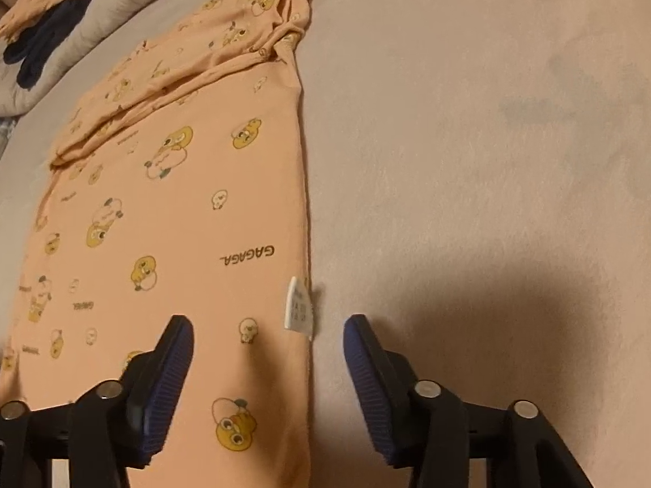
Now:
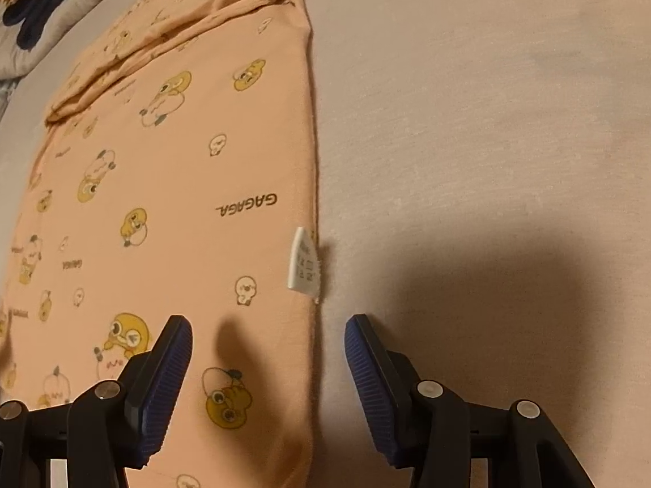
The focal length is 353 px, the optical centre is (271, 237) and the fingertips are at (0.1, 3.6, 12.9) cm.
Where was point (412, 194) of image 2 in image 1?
[391, 245]
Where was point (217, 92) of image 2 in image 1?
[218, 149]
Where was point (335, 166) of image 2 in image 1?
[325, 221]
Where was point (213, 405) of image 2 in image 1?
[223, 431]
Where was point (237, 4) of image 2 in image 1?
[233, 60]
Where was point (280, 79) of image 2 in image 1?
[275, 140]
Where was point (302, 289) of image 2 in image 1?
[297, 328]
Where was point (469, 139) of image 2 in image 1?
[443, 193]
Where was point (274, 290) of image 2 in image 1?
[273, 330]
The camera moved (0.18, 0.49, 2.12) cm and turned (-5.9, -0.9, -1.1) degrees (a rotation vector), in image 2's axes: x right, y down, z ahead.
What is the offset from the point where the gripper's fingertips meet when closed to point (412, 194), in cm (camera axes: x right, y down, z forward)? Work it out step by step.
Same point in image 1: (391, 245)
Lens distortion: too large to triangulate
Depth ≈ 11.9 cm
Right of the camera ≈ 5.0 cm
Down from the camera ≈ -1.5 cm
From the fingertips = (right, down, depth) - fingertips = (5.0, -1.5, 11.9) - (0.1, 3.6, 12.9) = (4.9, -5.1, -1.0) cm
Between the fingers? no
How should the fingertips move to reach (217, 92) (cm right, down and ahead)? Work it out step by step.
Same point in image 1: (218, 149)
Lens distortion: too large to triangulate
Depth ≈ 19.1 cm
Right of the camera ≈ -3.1 cm
Down from the camera ≈ -8.4 cm
From the fingertips = (right, down, depth) - fingertips = (-3.1, -8.4, 19.1) - (0.1, 3.6, 12.9) = (-3.2, -12.0, 6.2) cm
Between the fingers? no
